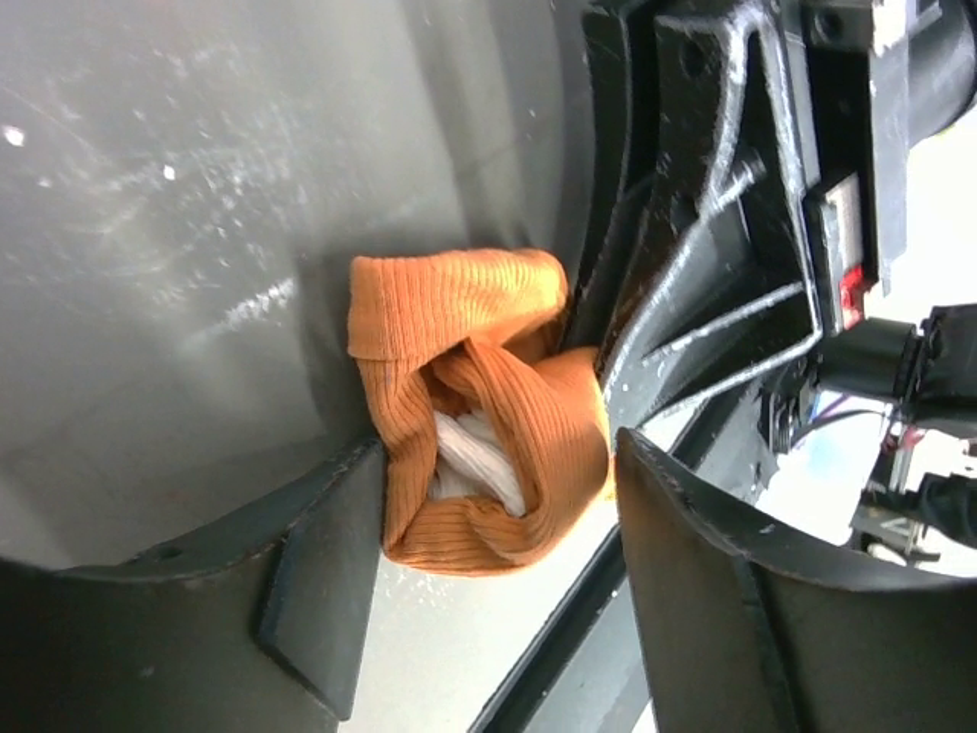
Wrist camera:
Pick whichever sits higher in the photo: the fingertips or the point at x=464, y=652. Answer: The fingertips.
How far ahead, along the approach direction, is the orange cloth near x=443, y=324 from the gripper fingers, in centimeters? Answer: 1.0 centimeters.
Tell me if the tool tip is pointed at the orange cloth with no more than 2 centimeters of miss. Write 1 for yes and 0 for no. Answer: 0
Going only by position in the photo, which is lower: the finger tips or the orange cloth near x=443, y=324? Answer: The finger tips.
